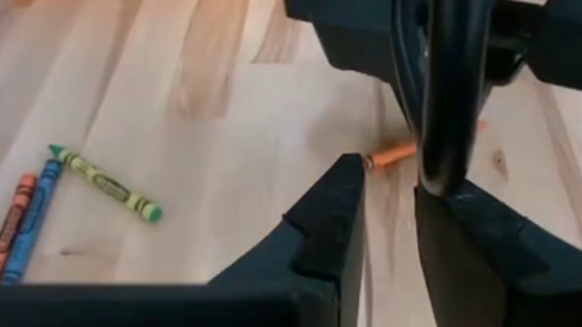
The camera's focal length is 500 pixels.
Which arrow key, right or left, moves a cursor on this image from the blue crayon at pixel (14,269) toward the green crayon at pixel (142,206)? right
Which way should the camera pan to bring the blue crayon at pixel (14,269) to the middle of the frame: left or right? left
With x growing to the right, is centre_x minus the orange crayon at pixel (28,180)'s x greater than zero? yes
The green crayon at pixel (142,206) never gets reached by a sideways scan starting at the image centre if the scan goes which way, left or right? right
Rejecting the object shown higher in the frame, which of the blue crayon at pixel (14,269) or the orange crayon at pixel (28,180) would be chosen? the blue crayon
